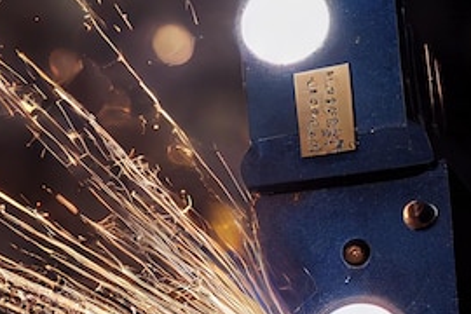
### Along whichever side is longest, how long is the metal label plate located at (325, 110)? Report lengths in mm. Just the number.
41

### The metal label plate located at (325, 110) width? Report lengths in mm. Just the number.
28

### Depth to the metal label plate located at (325, 110), please. Report lengths in mm. Just the number.
937

